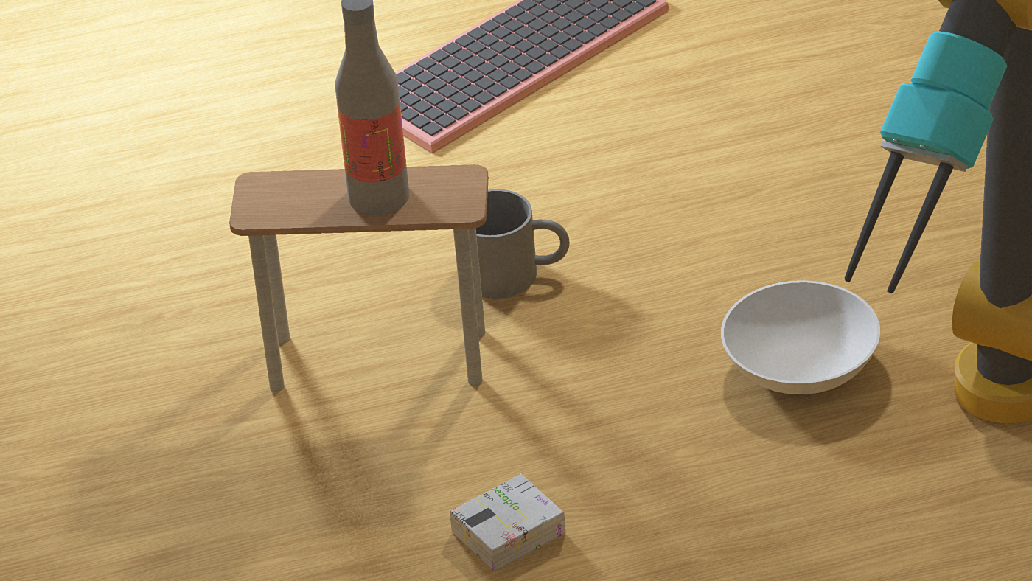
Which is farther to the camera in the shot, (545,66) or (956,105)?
(545,66)

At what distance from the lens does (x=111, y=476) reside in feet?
11.869

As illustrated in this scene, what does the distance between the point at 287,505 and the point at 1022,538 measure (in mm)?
705

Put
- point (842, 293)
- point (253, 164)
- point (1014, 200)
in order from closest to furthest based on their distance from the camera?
point (1014, 200), point (842, 293), point (253, 164)

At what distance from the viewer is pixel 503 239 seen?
3743 mm

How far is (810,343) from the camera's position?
3.698 meters

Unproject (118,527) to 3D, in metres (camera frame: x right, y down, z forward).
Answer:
(-0.384, 0.229, 3.560)

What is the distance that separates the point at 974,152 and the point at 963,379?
45.8cm

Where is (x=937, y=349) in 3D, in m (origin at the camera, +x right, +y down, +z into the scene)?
(0.421, 0.059, 3.684)

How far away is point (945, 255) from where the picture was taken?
3.797m

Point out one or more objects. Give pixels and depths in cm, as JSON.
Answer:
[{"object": "mug", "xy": [512, 245], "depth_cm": 375.2}, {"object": "box", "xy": [507, 522], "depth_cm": 348.8}]

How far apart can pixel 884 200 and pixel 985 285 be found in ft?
1.098

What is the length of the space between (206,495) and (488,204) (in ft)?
1.488

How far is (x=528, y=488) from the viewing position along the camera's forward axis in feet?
11.558

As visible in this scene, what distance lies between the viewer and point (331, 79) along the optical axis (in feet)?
13.465

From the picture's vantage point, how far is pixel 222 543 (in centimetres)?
353.4

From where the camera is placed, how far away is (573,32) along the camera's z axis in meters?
4.115

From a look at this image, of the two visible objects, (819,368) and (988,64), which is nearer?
(988,64)
